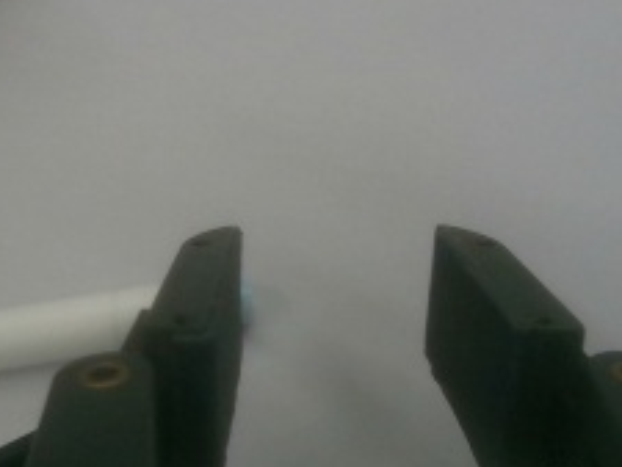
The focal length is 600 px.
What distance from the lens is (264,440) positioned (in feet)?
0.402

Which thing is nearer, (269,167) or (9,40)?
(269,167)

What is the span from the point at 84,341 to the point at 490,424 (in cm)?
8.6

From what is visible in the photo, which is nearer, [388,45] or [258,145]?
[258,145]

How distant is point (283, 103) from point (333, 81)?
0.018 metres

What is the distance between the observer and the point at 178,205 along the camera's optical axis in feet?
0.509

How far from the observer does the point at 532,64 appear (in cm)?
19.4

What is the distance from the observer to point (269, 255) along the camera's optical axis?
0.487ft

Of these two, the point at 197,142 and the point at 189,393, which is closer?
the point at 189,393

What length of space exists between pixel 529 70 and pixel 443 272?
0.123m

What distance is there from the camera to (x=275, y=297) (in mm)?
142

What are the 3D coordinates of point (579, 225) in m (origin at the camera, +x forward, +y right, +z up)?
(0.158, 0.069, 0.002)

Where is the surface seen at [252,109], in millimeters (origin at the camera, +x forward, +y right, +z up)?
(176, -17, 37)

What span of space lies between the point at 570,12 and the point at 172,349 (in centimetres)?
19.7

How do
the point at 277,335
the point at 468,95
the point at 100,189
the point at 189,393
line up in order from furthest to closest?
the point at 468,95, the point at 100,189, the point at 277,335, the point at 189,393

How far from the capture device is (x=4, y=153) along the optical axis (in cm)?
16.2

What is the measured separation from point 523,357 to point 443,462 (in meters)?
0.059

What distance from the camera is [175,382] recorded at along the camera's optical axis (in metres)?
0.070

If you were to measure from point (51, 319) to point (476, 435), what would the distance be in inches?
3.52

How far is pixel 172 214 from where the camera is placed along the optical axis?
0.154 m

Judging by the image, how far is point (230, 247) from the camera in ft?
0.307

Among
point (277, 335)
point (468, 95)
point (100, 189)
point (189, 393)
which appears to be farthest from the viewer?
point (468, 95)

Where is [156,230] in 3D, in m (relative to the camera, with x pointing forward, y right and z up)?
(0.150, -0.039, 0.001)
